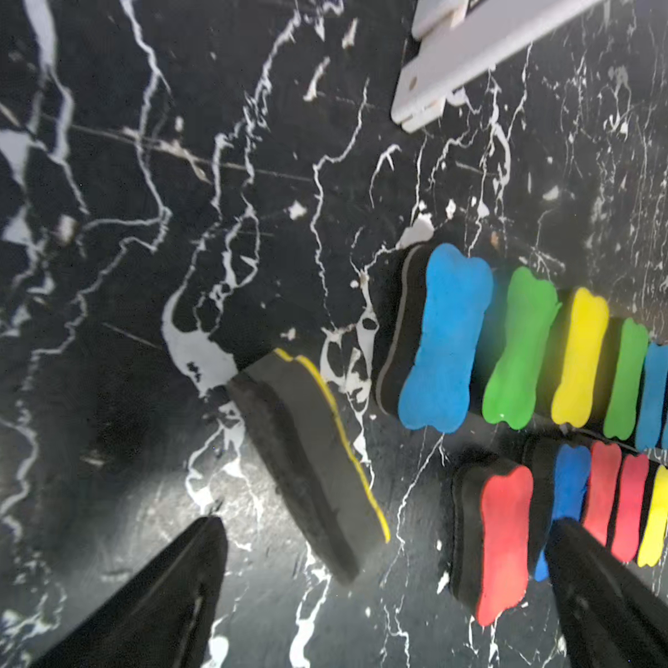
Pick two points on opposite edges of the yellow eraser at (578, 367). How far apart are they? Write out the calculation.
Physical size ≈ 6.9 cm
Opposite edges: (568, 423), (593, 295)
Size in the image = √((593 − 568)² + (423 − 295)²) = 130 px
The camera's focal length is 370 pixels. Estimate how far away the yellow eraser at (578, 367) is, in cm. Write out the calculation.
Distance from the camera = focal length × physical size ÷ size in the image = 370 × 6.9 ÷ 130 = 19.6 cm
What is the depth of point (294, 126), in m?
0.133
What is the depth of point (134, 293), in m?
0.111
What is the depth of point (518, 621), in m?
0.229
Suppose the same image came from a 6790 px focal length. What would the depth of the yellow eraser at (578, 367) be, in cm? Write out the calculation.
Distance from the camera = focal length × physical size ÷ size in the image = 6790 × 6.9 ÷ 130 = 360.4 cm
